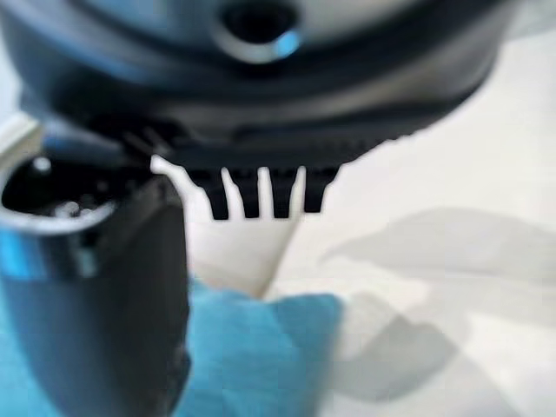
Farther one, point [461, 290] or point [264, 152]?
1) point [264, 152]
2) point [461, 290]

2

Farther one, point [133, 191] or point [190, 327]?
1) point [190, 327]
2) point [133, 191]

1

i need the depth for point [134, 203]
1) 3.4 centimetres
2) 6.3 centimetres

2

Please tell me the depth of point [80, 147] as seen from the camera.
1) 6.0 centimetres
2) 10.6 centimetres
3) 3.4 centimetres

1

Between point [461, 290] and point [85, 262], what's the distance?
1) 35.6 centimetres
2) 23.5 centimetres

2

Depth of point [85, 262] from the viewer?
1) 5.5 centimetres
2) 2.6 centimetres
3) 1.2 centimetres
4) 0.6 centimetres

1

Q: distance between point [264, 152] and point [190, 327]?
1) 7.8 centimetres
2) 30.1 centimetres
3) 15.3 centimetres
4) 59.2 centimetres

3

